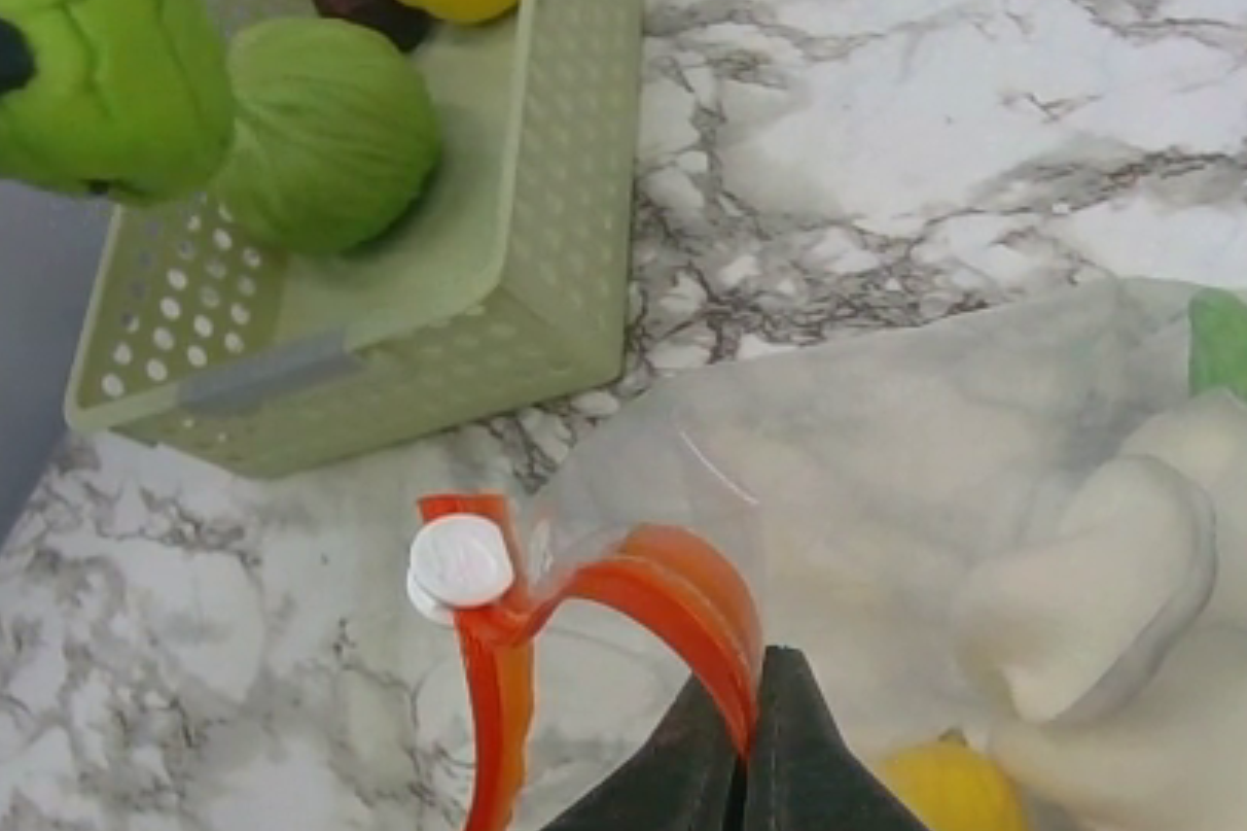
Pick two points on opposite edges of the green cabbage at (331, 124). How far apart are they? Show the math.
Actual span ≈ 9.4 cm
Edge pixels: (314, 254), (345, 22)
Apparent span = sqrt((345 - 314)^2 + (254 - 22)^2) = 234 px
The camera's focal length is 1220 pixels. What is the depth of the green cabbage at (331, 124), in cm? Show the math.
Depth = focal length * actual span / apparent span = 1220 * 9.4 / 234 = 49.0 cm
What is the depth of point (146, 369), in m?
0.478
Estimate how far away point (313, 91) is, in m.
0.475
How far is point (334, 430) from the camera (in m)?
0.470
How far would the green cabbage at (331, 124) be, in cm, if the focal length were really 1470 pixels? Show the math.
Depth = focal length * actual span / apparent span = 1470 * 9.4 / 234 = 59.1 cm
